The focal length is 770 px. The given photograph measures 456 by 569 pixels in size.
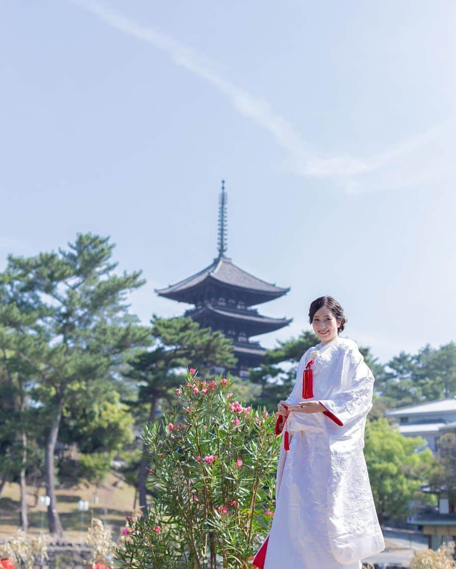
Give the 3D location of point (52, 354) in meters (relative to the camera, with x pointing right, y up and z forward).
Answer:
(-5.95, -2.36, 25.92)

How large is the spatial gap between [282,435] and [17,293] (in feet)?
87.0

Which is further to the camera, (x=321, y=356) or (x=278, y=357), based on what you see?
(x=278, y=357)

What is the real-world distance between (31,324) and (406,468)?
47.1 ft

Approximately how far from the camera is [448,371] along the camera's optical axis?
174 feet

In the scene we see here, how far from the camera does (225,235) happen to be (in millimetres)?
42788

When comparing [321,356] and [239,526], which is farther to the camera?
[239,526]

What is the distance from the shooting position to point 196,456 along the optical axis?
5.24m

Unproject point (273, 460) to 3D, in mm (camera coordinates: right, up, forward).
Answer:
(317, -1217, 5274)

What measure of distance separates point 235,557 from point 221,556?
0.21 m

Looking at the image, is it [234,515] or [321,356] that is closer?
[321,356]

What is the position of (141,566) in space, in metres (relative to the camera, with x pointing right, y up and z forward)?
(-0.61, -1.99, 5.38)

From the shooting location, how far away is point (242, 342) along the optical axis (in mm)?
37687

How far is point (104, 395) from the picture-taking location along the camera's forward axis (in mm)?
28523

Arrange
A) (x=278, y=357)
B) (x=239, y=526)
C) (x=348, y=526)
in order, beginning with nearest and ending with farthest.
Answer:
(x=348, y=526)
(x=239, y=526)
(x=278, y=357)

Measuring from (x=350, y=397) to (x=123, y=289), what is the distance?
25.1 metres

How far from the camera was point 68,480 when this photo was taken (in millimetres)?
33948

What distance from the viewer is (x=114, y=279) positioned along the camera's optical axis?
93.1 feet

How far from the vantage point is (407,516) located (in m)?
27.9

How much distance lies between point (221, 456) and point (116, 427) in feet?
88.5

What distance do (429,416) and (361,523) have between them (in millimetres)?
35433

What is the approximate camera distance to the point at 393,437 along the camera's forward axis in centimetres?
2791

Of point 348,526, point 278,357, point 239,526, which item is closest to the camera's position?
point 348,526
